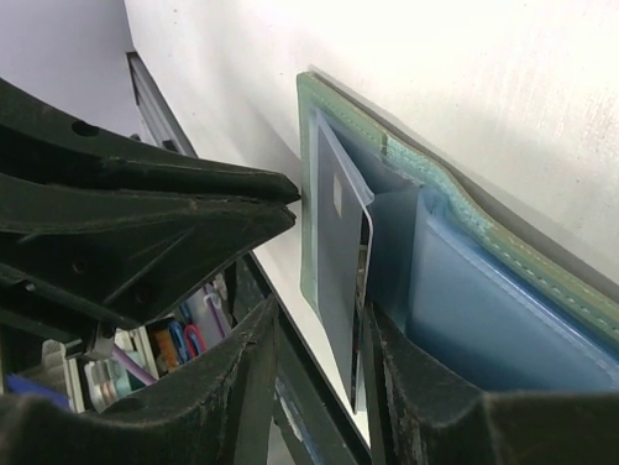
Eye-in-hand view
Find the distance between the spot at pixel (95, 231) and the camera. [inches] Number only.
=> 7.0
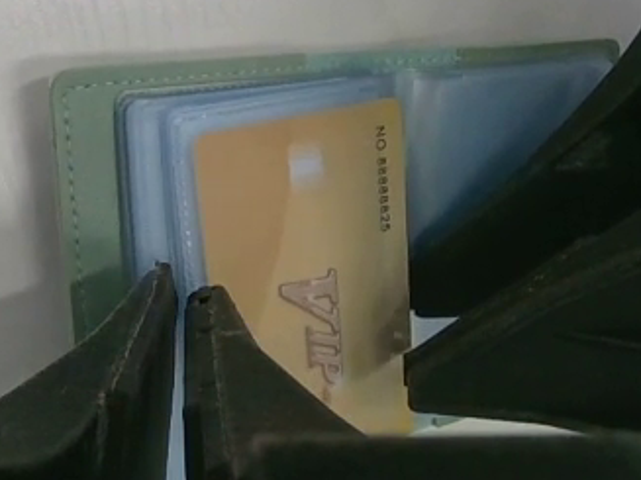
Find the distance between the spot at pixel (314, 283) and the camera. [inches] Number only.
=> 6.8
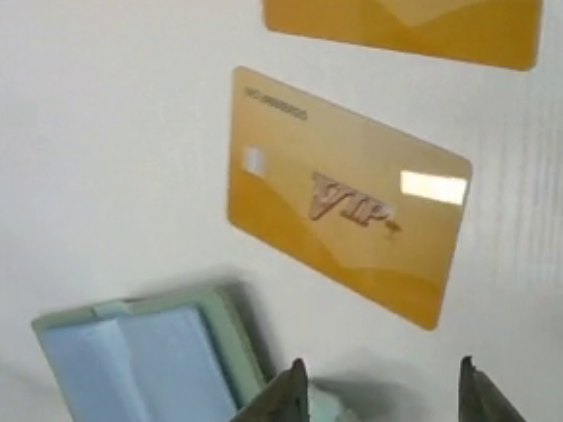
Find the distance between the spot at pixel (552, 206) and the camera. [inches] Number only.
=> 7.0
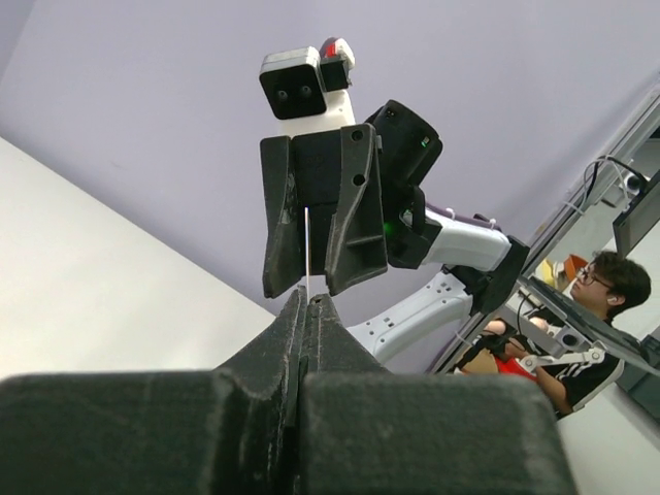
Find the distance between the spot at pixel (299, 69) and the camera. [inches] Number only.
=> 10.7
